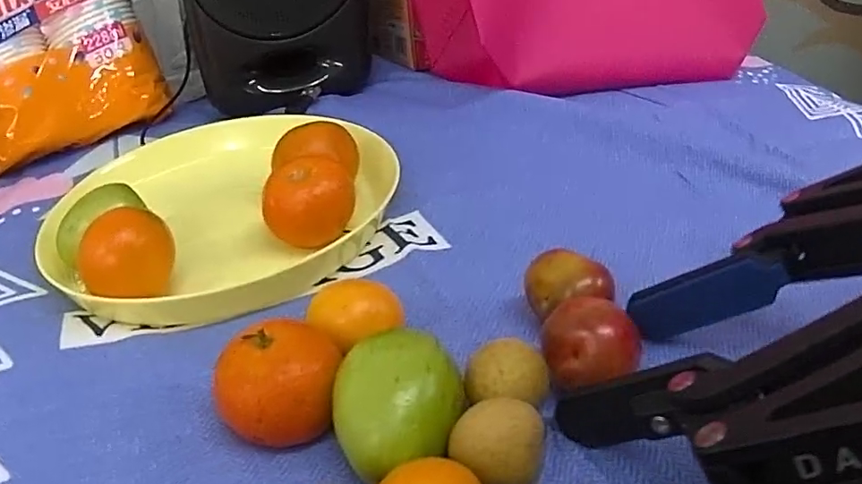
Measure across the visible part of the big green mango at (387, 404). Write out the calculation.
Real size ≈ 3.8 cm
Edges: (333, 429), (459, 372)
Size in the image = √((459 − 333)² + (429 − 372)²) = 138 px
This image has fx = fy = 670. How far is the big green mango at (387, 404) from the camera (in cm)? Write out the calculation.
Distance = focal length × real size ÷ size in the image = 670 × 3.8 ÷ 138 = 18.4 cm
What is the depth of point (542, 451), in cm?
17.2
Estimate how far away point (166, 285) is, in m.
0.261
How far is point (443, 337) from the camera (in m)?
0.235
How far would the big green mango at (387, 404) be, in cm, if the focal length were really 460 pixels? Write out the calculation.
Distance = focal length × real size ÷ size in the image = 460 × 3.8 ÷ 138 = 12.7 cm
